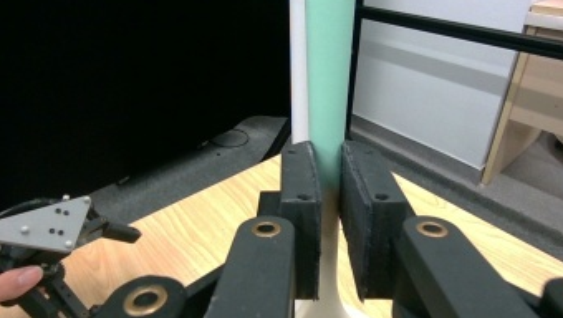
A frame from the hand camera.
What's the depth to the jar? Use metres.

I can't answer that: there isn't a jar in the photo.

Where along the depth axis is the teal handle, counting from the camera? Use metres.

0.09 meters

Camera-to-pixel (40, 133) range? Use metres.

1.24 meters

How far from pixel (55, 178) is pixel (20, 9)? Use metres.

0.59 meters

